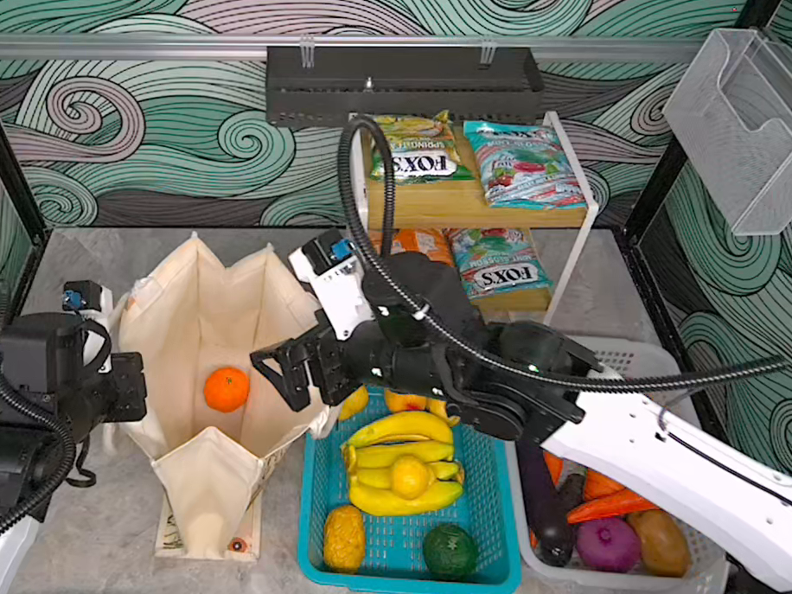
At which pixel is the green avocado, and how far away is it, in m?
(450, 552), 0.792 m
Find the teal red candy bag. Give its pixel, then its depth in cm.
(526, 168), 79.0 cm
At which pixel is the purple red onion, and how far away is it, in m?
(612, 545), 0.790 m
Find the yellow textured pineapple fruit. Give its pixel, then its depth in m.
(344, 533), 0.812 m
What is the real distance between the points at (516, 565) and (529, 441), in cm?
36.1
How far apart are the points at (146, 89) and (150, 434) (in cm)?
61.1
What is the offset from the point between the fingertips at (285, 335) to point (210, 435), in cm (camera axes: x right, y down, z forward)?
-7.9, 10.5, 1.0
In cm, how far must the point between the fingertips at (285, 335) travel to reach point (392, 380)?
15.8
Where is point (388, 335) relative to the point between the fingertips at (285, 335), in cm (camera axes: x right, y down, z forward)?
8.5, -1.5, -16.6
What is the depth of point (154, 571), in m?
0.832
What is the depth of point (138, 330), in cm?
78.8
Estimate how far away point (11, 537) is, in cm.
44.5
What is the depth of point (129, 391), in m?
0.637
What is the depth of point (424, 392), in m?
0.507
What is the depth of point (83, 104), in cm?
106.9
